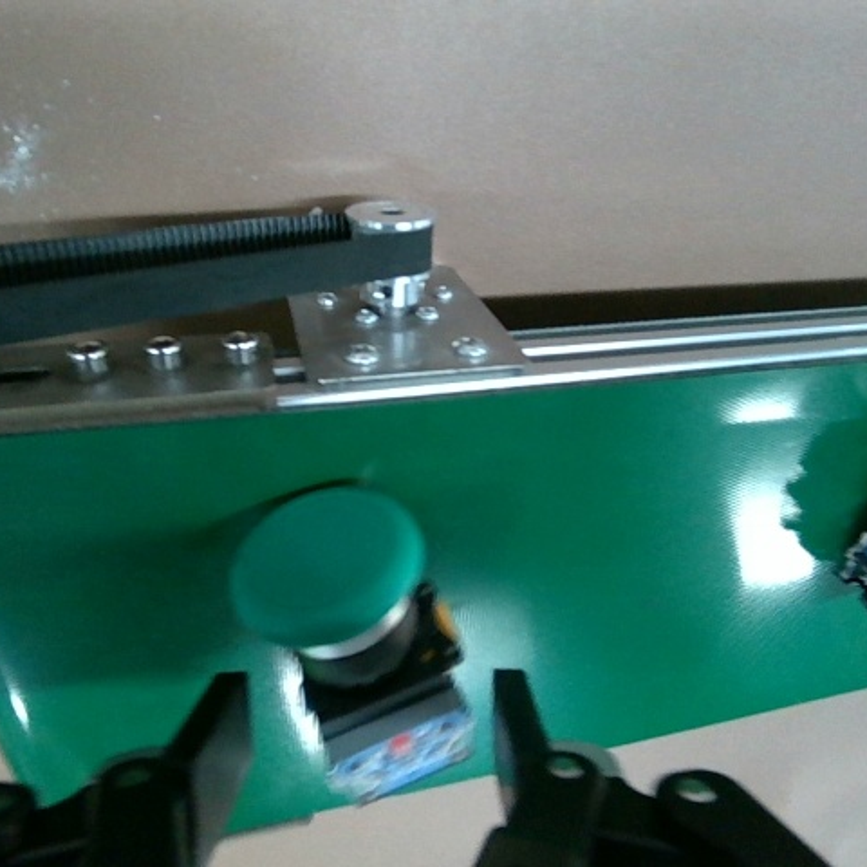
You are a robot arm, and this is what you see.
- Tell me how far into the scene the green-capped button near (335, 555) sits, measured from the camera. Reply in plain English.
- Looks like 15.4 centimetres.
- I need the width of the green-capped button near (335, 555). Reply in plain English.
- roughly 4.2 centimetres
